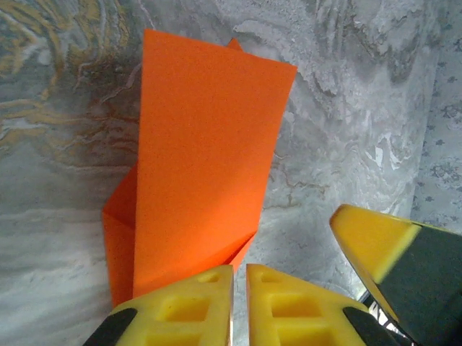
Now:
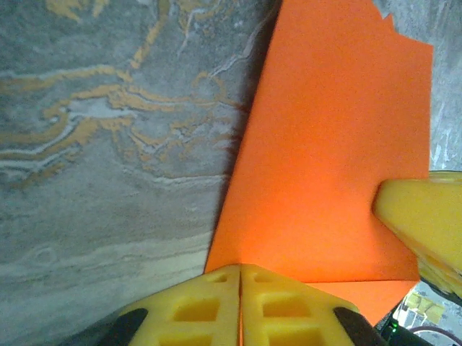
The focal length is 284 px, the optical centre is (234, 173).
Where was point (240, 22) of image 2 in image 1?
[120, 67]
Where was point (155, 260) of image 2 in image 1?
[74, 223]
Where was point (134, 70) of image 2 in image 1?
[43, 101]
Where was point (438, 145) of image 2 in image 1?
[378, 148]
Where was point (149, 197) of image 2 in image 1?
[63, 178]
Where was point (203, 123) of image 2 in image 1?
[101, 131]
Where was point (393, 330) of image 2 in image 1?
hidden
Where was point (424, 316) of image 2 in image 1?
hidden
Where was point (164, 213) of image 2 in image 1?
[77, 190]
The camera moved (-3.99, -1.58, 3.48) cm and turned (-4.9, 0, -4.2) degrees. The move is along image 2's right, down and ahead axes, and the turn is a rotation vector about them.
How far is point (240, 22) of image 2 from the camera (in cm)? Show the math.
Same point in image 1: (120, 67)
Lens distortion: small
Without the rotation = (120, 67) rotated by (4.9, 0, 4.2) degrees = (125, 30)
Parallax in x = 125 - 240 = -115 px
Pixels from centre = 125 - 234 = -109 px
Depth = (focal length × move right - pixels from centre × move ahead) / parallax = (284 × (-3.99) - (-109) × 3.48) / (-115) = (-1133.16 - (-379.32)) / (-115) = -753.84 / (-115) = 6.6 cm
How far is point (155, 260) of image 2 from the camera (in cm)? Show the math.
Same point in image 1: (74, 223)
Lens distortion: small
Without the rotation = (74, 223) rotated by (4.9, 0, 4.2) degrees = (73, 187)
Parallax in x = 73 - 155 = -82 px
Pixels from centre = 73 - 234 = -161 px
Depth = (focal length × move right - pixels from centre × move ahead) / parallax = (284 × (-3.99) - (-161) × 3.48) / (-82) = (-1133.16 - (-560.28)) / (-82) = -572.88 / (-82) = 7.0 cm
